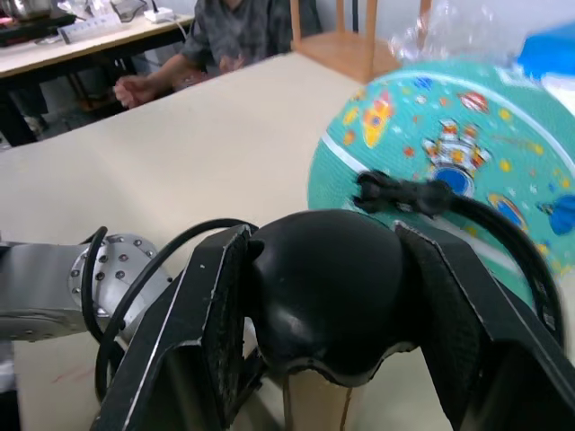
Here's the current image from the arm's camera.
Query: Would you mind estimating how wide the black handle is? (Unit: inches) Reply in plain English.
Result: 1.4 inches or so.
